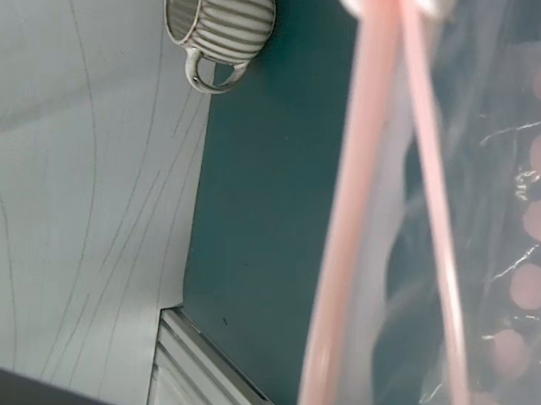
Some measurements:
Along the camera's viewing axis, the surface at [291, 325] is 48.8 centimeters out.
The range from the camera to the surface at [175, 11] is 53.3 centimeters.
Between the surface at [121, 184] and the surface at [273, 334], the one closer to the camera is the surface at [273, 334].
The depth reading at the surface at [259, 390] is 53.6 centimeters.
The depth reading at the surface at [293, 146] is 49.6 centimeters.
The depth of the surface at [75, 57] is 60.9 centimeters.
